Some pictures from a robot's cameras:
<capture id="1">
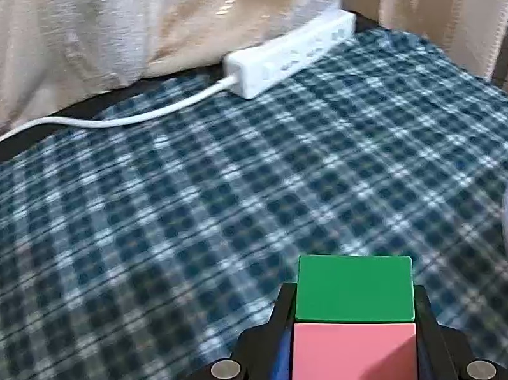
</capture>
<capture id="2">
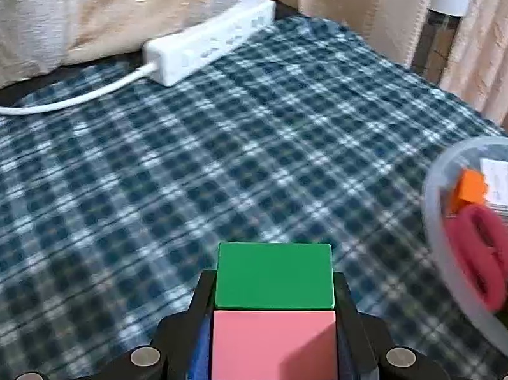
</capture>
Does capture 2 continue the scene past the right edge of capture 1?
yes

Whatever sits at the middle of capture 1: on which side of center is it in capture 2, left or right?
left

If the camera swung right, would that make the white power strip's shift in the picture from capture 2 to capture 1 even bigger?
no

